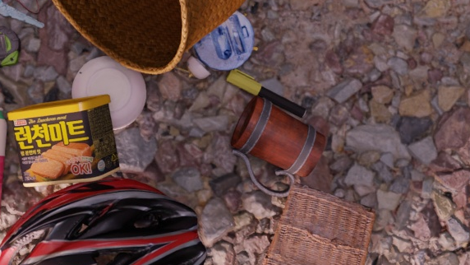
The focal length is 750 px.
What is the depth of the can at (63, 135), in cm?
99.1
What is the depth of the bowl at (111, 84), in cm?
104.5
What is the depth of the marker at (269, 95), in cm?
109.0
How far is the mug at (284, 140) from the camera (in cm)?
105.3
